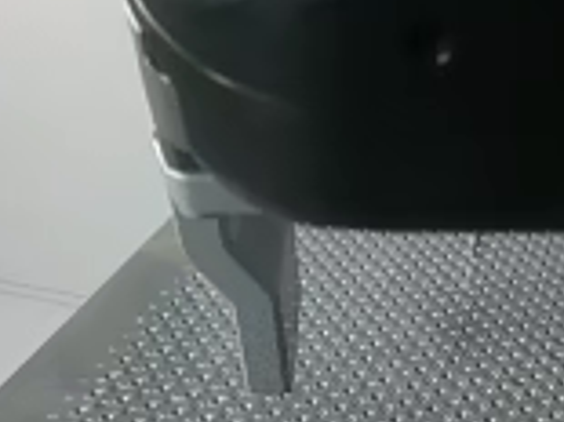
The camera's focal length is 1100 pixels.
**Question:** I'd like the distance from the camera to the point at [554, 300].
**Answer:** 0.850 meters.

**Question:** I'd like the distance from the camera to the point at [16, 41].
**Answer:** 1.838 meters.

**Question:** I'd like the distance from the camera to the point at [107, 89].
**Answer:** 1.817 meters.

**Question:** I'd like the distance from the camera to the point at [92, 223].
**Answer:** 1.970 meters.

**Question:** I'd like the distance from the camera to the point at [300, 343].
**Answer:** 0.801 meters.

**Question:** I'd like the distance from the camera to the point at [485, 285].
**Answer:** 0.869 meters.

